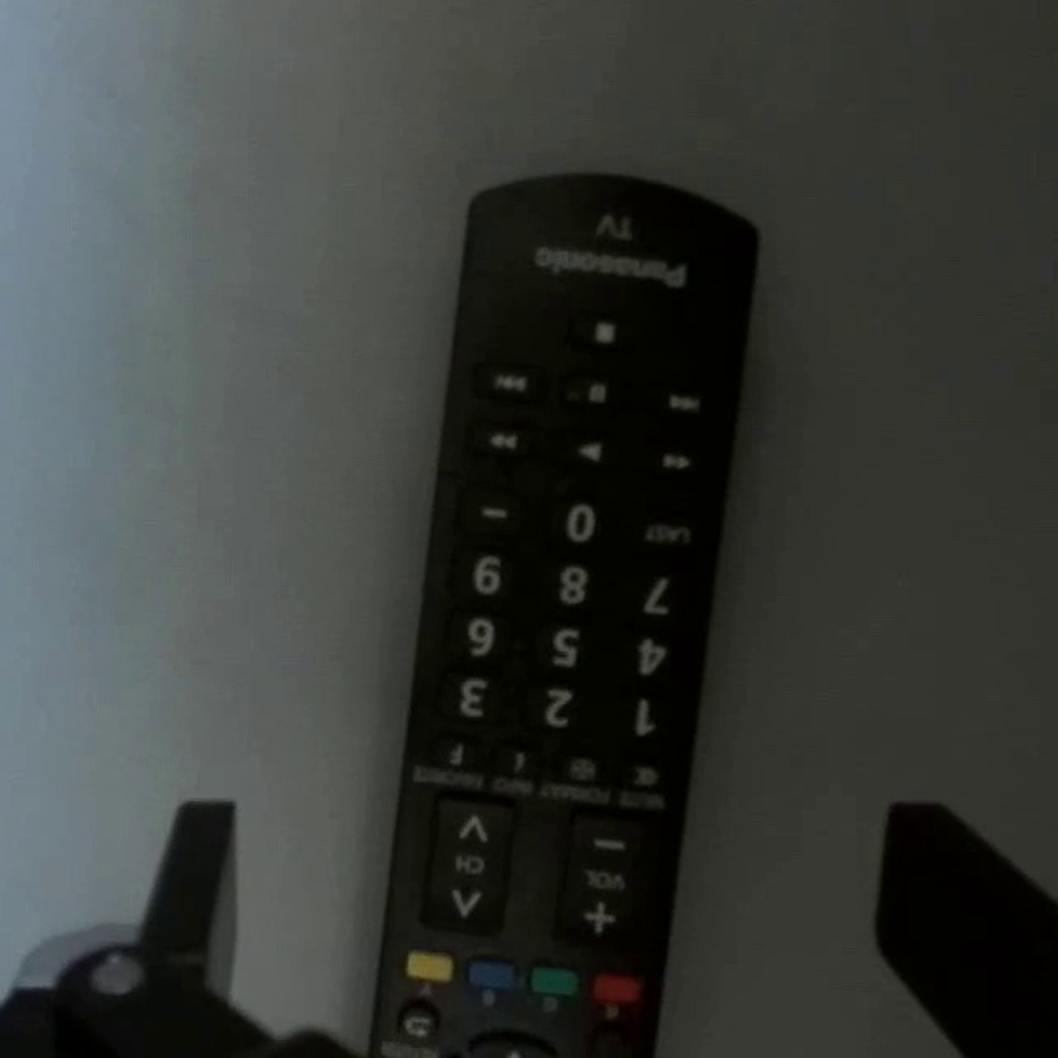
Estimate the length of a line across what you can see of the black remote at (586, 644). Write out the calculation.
Physical span ≈ 4.8 cm
Edge pixels: (421, 624), (703, 659)
Span in the image = √((703 − 421)² + (659 − 624)²) = 284 px
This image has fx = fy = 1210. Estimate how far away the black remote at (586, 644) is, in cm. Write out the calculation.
Depth = focal length × physical span ÷ span in the image = 1210 × 4.8 ÷ 284 = 20.5 cm
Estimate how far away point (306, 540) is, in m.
0.23
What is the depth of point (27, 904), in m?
0.11
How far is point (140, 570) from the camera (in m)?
0.23
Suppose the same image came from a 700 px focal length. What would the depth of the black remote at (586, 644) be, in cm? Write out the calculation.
Depth = focal length × physical span ÷ span in the image = 700 × 4.8 ÷ 284 = 11.8 cm
